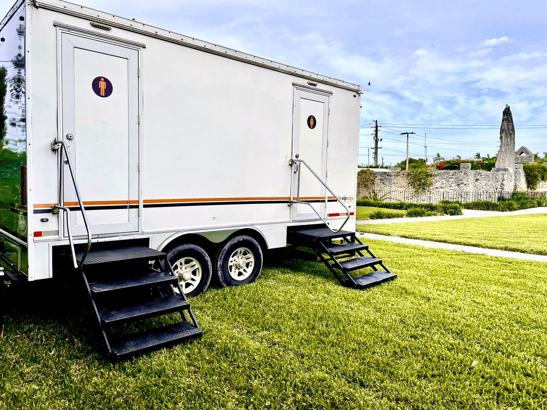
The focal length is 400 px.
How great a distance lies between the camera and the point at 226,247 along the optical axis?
5.47 meters

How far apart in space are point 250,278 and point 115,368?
8.99 feet

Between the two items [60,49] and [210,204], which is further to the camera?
[210,204]

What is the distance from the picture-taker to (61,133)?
398 cm

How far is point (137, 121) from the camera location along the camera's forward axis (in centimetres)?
450

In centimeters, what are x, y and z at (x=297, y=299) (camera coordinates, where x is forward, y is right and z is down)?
(512, 31, 122)

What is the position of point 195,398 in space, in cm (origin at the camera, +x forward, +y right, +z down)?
(293, -58, 144)

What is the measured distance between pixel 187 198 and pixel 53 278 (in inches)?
67.6

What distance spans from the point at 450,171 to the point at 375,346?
2130 centimetres

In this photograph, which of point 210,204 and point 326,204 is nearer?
point 210,204

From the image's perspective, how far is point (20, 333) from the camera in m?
3.88

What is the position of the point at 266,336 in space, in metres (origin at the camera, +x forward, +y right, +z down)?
(3.98, -0.07, 1.32)

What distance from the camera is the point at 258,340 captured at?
153 inches

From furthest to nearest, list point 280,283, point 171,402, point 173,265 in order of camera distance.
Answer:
1. point 280,283
2. point 173,265
3. point 171,402

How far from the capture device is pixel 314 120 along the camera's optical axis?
252 inches

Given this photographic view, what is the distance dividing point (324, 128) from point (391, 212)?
11131 millimetres

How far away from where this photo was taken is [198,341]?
3.82 meters

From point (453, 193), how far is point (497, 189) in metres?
3.24

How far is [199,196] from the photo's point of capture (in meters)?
5.09

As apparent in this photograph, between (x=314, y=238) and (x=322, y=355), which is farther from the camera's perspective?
(x=314, y=238)

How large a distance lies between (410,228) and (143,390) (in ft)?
34.9

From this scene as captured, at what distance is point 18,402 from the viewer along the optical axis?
9.30 feet

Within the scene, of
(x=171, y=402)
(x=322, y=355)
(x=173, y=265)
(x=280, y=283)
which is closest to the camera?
(x=171, y=402)
